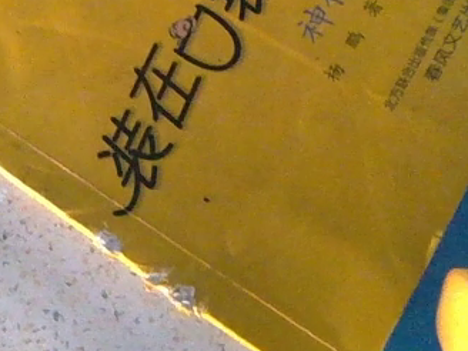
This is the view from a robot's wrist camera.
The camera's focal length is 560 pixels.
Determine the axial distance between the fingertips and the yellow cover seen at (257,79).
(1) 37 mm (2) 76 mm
1

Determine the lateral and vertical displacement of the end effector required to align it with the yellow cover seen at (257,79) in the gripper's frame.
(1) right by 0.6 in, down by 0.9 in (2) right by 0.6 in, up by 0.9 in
2

